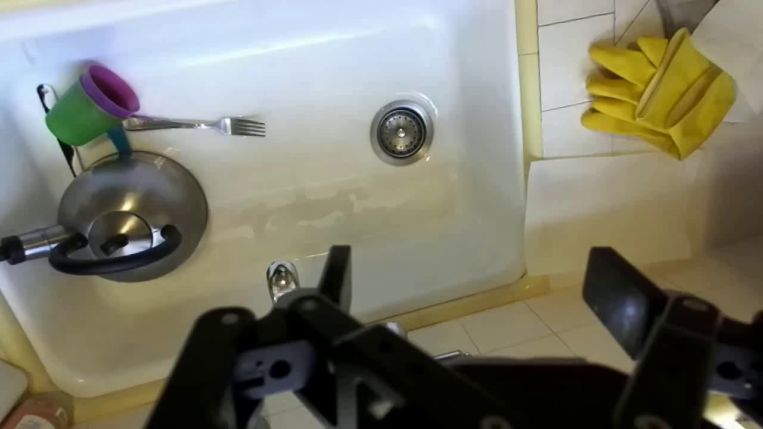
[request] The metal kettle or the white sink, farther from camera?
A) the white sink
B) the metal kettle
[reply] A
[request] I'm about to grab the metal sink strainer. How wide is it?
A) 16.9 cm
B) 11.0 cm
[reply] B
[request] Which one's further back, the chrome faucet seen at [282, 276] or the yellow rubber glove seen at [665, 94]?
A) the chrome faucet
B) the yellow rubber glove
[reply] B
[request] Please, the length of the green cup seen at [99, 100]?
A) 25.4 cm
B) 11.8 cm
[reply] B
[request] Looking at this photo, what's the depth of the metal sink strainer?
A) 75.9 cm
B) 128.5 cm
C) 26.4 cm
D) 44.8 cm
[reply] A
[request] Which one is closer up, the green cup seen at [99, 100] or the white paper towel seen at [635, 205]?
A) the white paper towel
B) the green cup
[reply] B
